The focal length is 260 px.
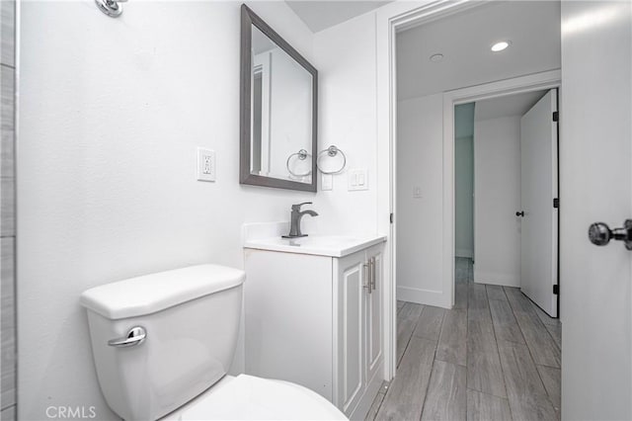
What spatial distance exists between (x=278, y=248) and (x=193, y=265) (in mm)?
338

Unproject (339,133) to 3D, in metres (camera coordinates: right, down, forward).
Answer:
(0.15, -0.49, 1.66)

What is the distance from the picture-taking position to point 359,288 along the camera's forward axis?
115cm

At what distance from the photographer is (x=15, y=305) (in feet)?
1.90

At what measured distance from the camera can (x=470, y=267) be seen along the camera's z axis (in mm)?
4219

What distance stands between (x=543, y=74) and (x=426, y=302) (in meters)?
2.30

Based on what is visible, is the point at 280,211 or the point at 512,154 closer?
the point at 280,211

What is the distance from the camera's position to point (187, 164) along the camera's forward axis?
1.00 metres

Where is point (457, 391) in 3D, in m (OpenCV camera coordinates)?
(0.74, 0.94, 1.35)

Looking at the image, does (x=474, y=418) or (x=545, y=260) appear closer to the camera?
(x=474, y=418)

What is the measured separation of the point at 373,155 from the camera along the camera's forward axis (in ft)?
5.05

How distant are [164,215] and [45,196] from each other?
1.00 ft

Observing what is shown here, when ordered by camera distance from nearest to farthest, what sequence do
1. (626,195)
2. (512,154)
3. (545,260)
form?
(626,195)
(545,260)
(512,154)

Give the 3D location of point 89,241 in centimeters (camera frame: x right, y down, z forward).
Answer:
(-64, 9, 73)

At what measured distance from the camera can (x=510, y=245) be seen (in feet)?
10.4

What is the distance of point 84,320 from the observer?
73 cm

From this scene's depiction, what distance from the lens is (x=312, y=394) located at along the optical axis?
2.50ft

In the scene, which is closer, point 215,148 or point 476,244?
point 215,148

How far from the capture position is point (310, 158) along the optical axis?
1649 millimetres

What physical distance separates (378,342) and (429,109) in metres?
2.31

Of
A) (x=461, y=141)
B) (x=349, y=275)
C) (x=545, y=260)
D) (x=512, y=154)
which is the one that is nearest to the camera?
(x=349, y=275)

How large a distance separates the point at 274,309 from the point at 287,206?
62 cm

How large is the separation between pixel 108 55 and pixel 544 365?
2.57m
